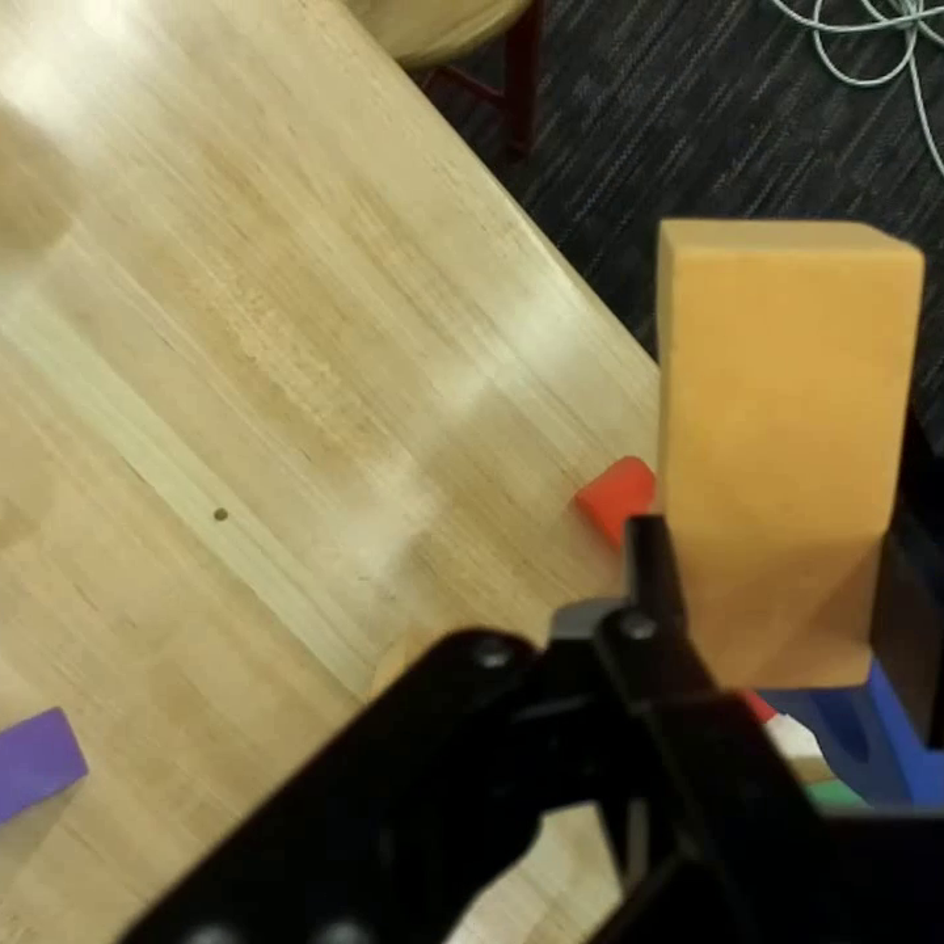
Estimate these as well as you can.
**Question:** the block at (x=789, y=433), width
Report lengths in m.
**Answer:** 0.040 m.

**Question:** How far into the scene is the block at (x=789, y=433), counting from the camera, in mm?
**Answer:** 158 mm.

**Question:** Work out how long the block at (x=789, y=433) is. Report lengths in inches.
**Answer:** 3.2 in.

